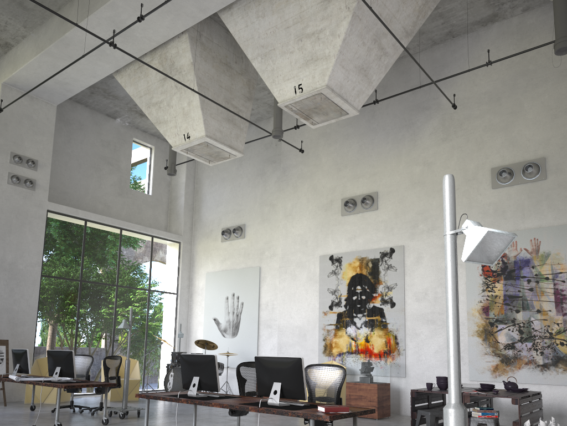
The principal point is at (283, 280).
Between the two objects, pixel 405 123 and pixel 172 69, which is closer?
pixel 172 69

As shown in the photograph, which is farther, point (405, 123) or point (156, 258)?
point (156, 258)

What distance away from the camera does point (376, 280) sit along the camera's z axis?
11642 mm

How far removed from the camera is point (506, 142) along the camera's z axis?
10189 mm

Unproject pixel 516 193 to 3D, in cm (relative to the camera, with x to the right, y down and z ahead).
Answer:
(477, -178, 994)

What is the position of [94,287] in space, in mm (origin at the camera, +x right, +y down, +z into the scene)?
(-12003, 433, 30871)

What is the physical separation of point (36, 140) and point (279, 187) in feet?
21.8

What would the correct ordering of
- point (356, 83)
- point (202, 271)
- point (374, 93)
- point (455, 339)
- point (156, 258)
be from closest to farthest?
1. point (455, 339)
2. point (356, 83)
3. point (374, 93)
4. point (202, 271)
5. point (156, 258)

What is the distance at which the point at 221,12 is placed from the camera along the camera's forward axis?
9.61 metres

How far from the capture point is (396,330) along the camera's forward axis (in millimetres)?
11154

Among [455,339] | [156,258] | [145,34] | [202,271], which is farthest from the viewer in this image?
[156,258]

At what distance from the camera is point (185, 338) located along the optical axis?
53.0 ft

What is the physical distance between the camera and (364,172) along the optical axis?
483 inches

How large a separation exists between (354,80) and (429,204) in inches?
139

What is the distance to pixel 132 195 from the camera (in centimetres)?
1587

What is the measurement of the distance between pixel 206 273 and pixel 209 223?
171cm

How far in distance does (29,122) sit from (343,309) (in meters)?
9.41

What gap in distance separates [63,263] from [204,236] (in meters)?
16.6

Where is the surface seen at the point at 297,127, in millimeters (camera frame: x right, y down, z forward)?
(332, -3754, 11918)

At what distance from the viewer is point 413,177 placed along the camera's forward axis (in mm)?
11411

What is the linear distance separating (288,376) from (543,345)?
6195 mm

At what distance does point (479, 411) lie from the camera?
22.0 feet

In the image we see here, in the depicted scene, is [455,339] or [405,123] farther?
[405,123]
